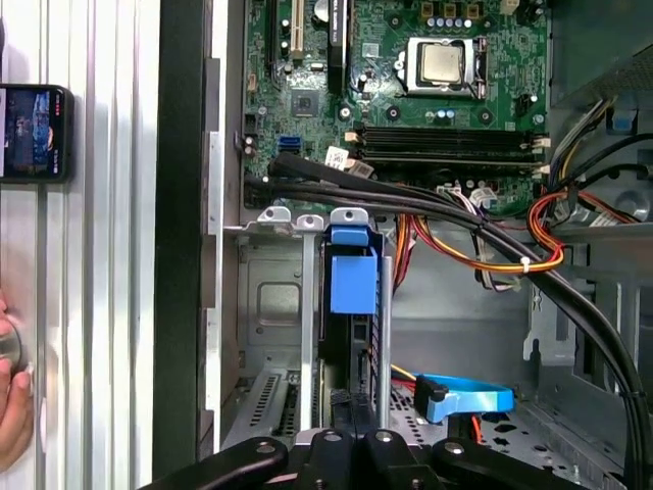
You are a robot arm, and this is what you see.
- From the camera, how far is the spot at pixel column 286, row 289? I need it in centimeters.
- Approximately 33.8 cm.
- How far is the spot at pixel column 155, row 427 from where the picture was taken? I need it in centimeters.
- About 16.7 cm.
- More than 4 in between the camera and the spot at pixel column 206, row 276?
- yes
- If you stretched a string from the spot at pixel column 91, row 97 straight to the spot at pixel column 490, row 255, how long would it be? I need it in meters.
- Somewhere around 0.345 m.
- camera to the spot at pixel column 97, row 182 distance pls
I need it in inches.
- Maybe 13.4 in.
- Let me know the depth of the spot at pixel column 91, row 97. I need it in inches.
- Approximately 13.3 in.
